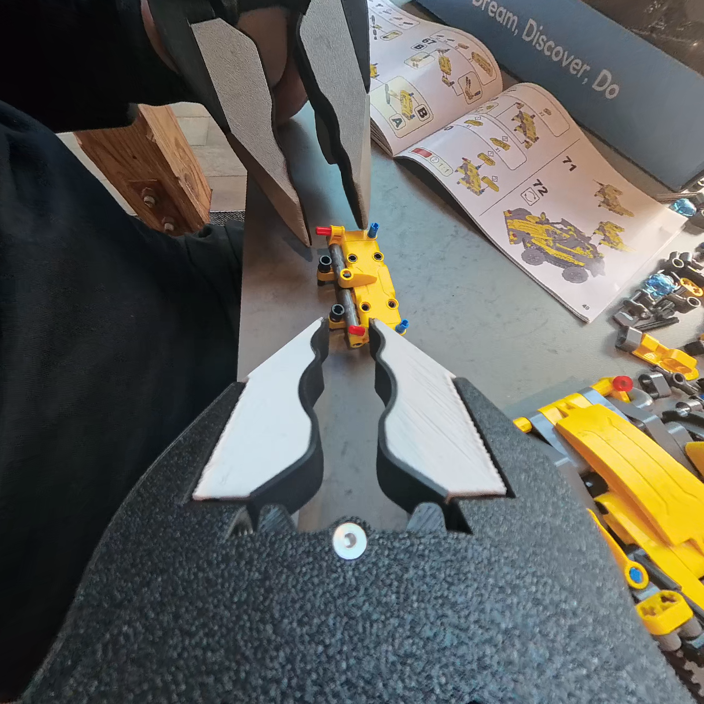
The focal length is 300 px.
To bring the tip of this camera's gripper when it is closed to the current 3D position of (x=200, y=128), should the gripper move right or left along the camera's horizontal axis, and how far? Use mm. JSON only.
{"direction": "left", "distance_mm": 604}

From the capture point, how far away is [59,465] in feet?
0.413

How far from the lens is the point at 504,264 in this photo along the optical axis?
0.201 meters

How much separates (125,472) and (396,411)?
152 mm

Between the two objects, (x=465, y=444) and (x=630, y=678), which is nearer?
(x=630, y=678)

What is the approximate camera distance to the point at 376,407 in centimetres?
16.7

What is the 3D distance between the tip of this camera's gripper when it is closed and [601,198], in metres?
0.224

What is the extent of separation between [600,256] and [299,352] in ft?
0.732

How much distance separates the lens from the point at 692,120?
0.198 meters

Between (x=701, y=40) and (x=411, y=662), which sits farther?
(x=701, y=40)

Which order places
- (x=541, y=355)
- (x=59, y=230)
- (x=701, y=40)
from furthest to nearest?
(x=701, y=40)
(x=541, y=355)
(x=59, y=230)

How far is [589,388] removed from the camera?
0.487ft

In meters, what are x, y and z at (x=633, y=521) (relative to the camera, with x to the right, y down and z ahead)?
(0.106, 0.064, 0.111)

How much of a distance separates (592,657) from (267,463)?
62 millimetres

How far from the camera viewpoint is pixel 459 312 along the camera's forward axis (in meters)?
0.189

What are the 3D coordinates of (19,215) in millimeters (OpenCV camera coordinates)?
(-151, -62, 134)

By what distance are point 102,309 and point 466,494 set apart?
0.599ft

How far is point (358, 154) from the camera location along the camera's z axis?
0.520ft

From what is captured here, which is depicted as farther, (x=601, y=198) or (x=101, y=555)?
(x=601, y=198)

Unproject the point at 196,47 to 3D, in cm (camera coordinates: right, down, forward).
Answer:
(-6.9, -13.5, 13.1)

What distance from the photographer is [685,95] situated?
7.63 inches

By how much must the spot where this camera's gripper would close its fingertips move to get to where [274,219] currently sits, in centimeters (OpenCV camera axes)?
(-5.4, -7.9, 5.4)

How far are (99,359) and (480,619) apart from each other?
176 mm

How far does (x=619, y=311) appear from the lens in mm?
190

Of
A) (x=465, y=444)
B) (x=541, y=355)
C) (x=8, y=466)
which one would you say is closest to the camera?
(x=465, y=444)

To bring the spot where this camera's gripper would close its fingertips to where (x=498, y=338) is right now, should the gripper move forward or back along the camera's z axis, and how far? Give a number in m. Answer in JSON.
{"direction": "forward", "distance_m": 0.031}

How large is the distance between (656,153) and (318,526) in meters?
0.348
